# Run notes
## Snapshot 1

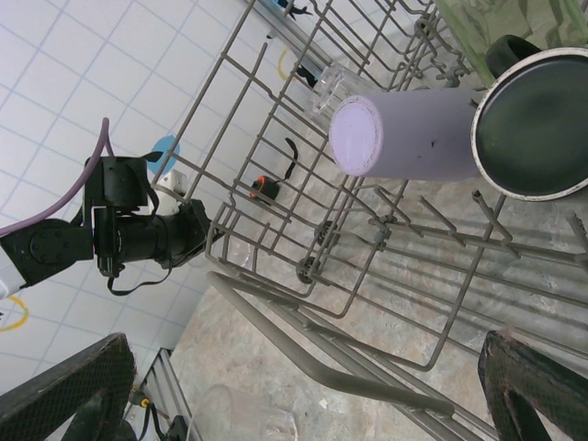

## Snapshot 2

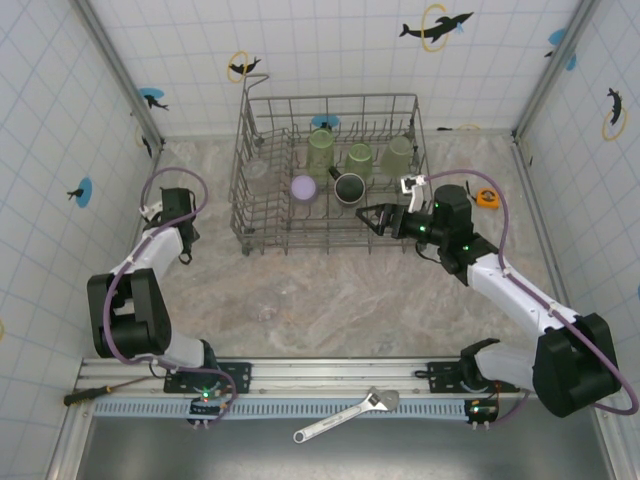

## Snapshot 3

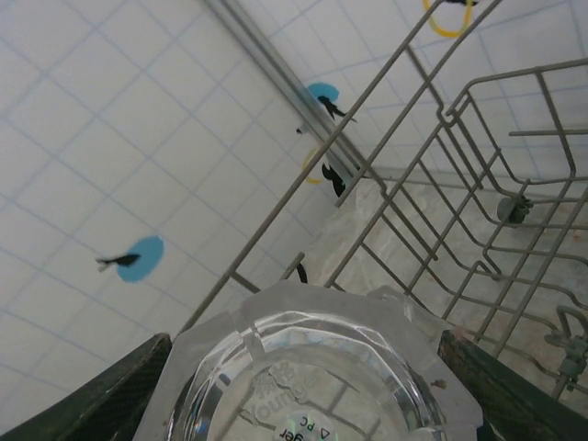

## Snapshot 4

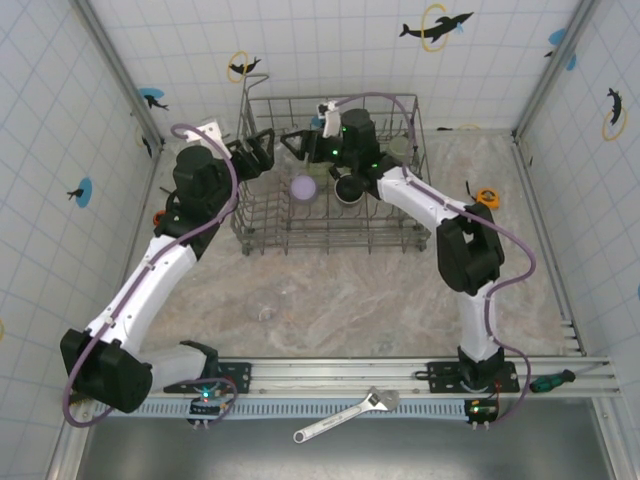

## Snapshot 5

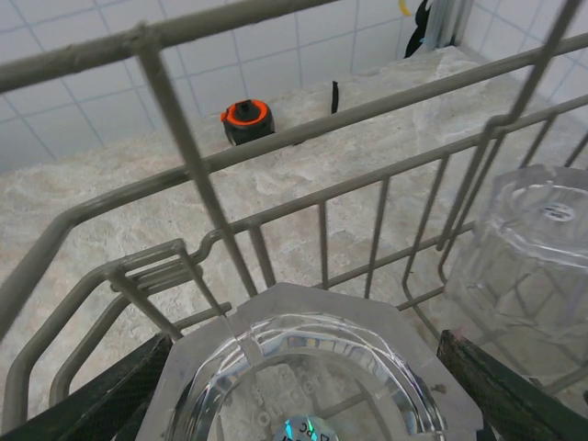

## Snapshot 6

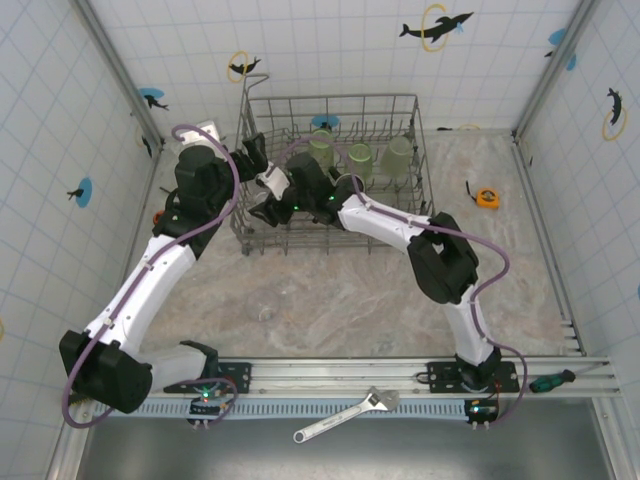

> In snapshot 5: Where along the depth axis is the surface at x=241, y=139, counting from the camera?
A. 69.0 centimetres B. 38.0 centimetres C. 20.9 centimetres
B
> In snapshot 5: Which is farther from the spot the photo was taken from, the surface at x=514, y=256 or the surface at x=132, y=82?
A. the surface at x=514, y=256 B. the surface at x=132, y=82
B
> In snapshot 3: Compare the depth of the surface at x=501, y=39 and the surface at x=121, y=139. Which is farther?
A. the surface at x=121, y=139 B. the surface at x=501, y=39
A
